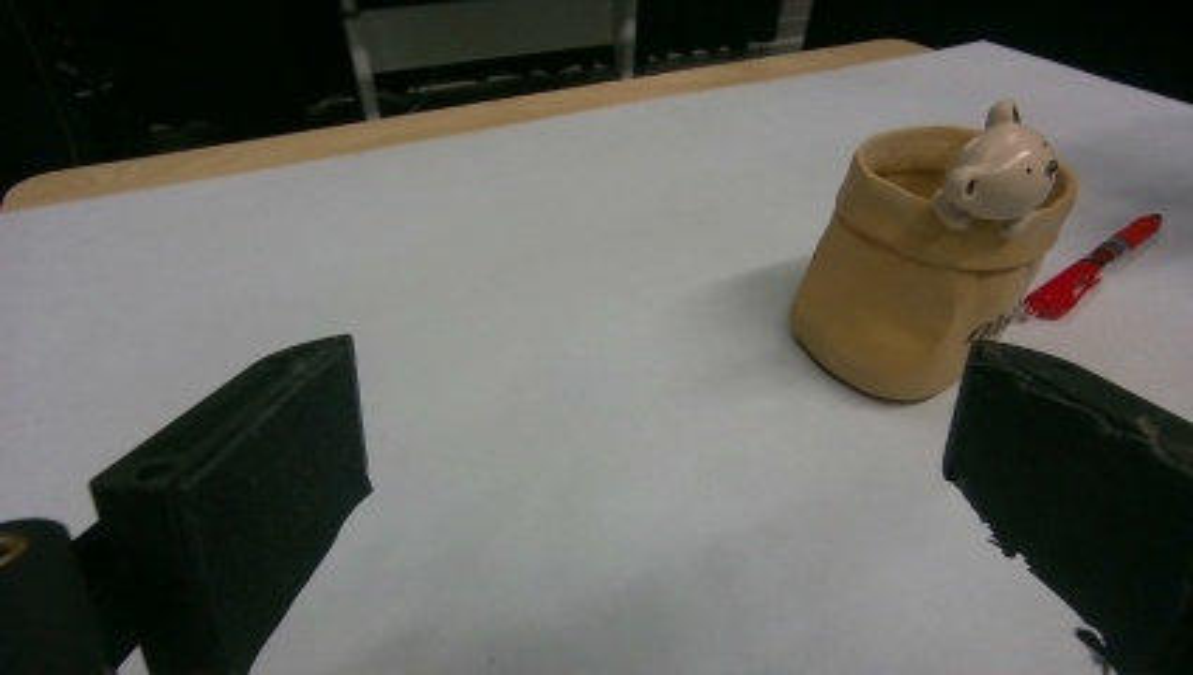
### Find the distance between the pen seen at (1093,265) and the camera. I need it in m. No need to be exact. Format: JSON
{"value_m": 0.29}

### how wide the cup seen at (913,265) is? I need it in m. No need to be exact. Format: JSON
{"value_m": 0.07}

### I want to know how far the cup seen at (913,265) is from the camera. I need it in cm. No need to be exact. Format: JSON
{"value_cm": 20}

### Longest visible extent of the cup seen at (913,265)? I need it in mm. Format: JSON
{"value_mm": 104}

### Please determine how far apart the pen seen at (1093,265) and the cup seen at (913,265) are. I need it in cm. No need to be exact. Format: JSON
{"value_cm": 16}

